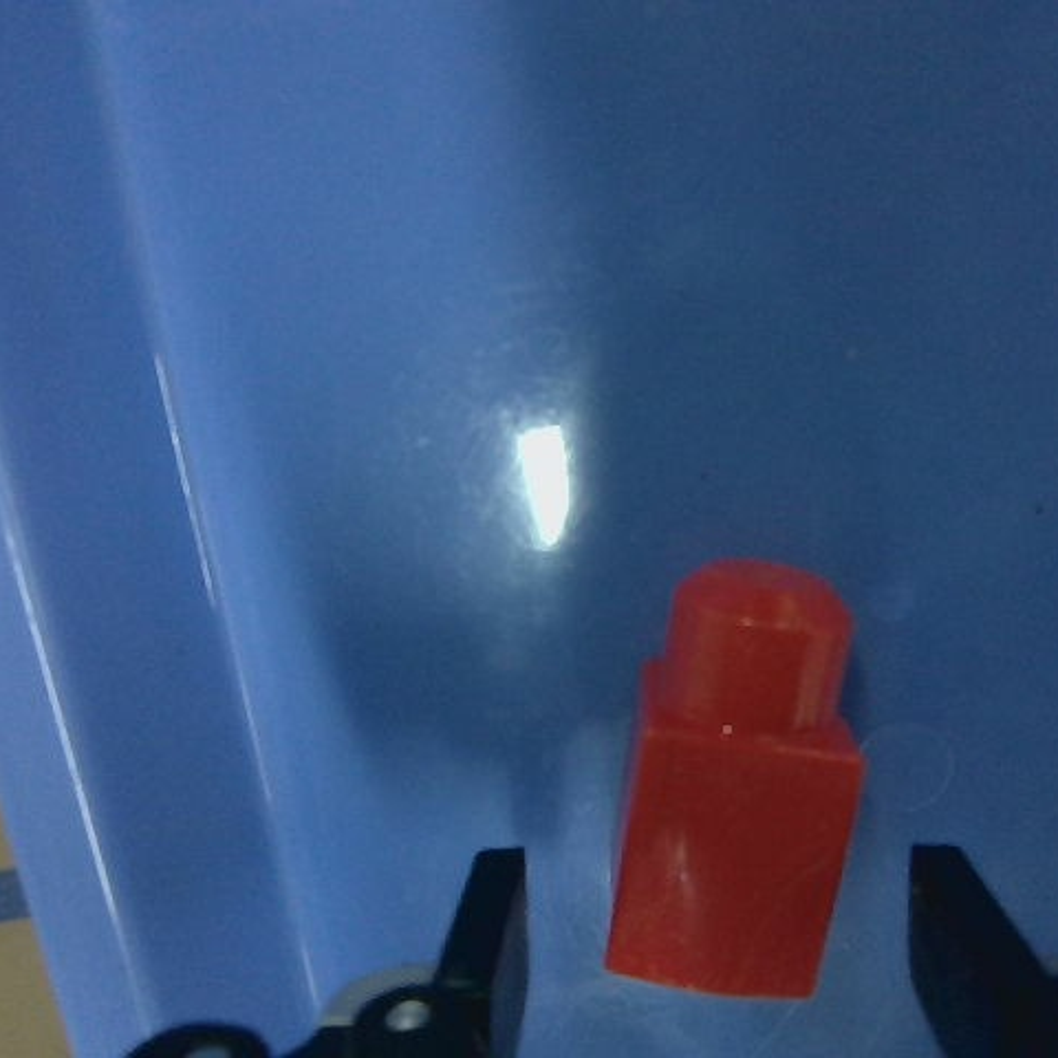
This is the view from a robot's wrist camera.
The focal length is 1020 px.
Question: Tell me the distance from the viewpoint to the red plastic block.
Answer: 14.4 cm

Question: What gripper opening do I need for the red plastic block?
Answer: 3.1 cm

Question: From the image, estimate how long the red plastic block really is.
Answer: 6.3 cm

